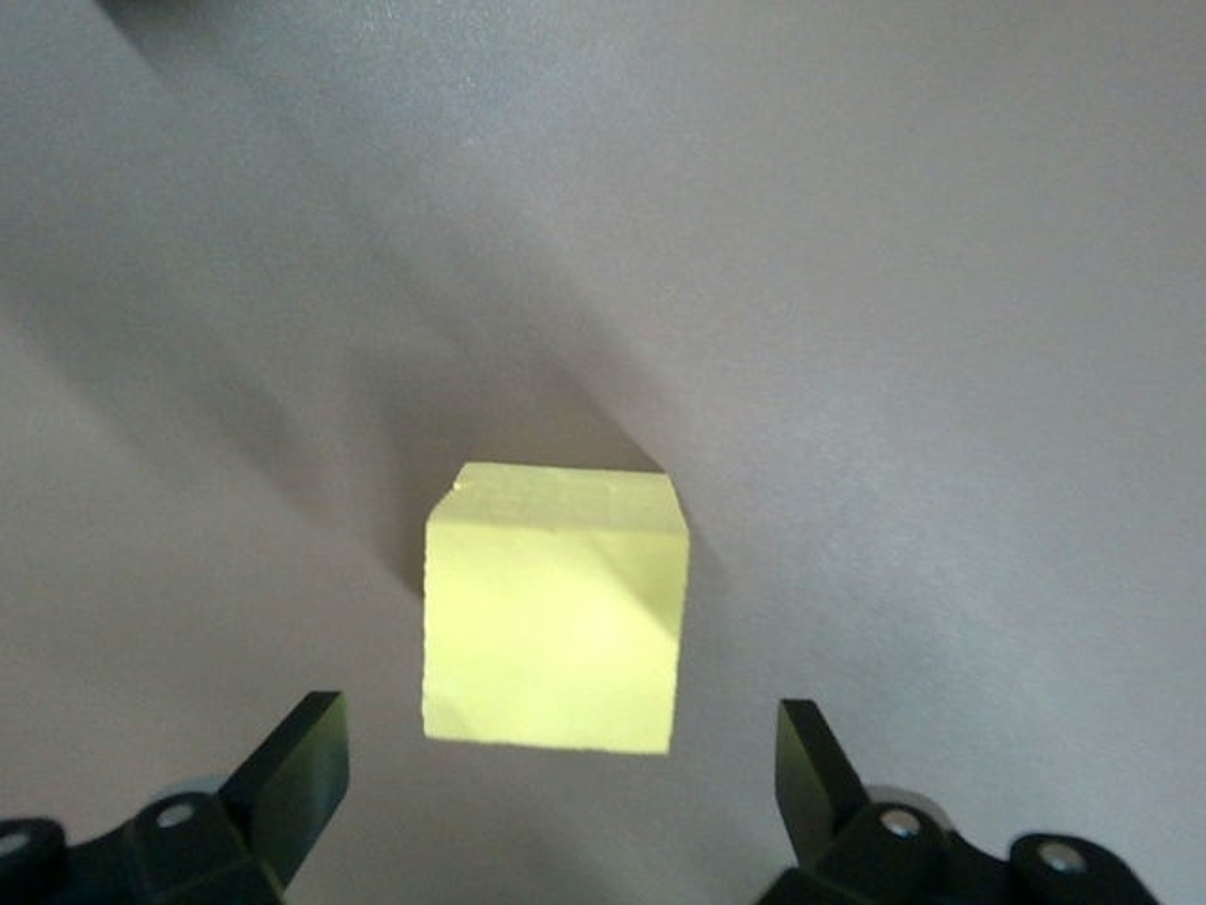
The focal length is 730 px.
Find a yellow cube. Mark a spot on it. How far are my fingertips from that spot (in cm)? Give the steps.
Where the fingertips would meet: pixel (563, 736), depth ≈ 16.4 cm
Yellow cube: pixel (551, 608), depth ≈ 17.4 cm
Ahead = object depth - fingertip depth = 17.4 - 16.4 = 1.0 cm
Right of the fingertips ≈ -0.3 cm
Down from the fingertips ≈ -2.7 cm
Distance = √(ahead² + right² + down²) = √(1.0² + (-0.3)² + (-2.7)²) = 2.9 cm
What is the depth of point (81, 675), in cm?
24.4
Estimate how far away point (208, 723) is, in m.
0.248
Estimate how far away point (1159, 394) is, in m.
0.223
